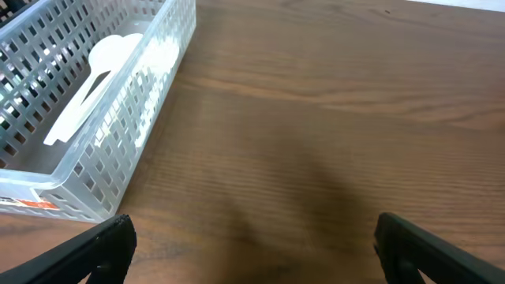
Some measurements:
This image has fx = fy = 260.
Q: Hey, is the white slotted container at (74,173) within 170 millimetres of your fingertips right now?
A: Yep
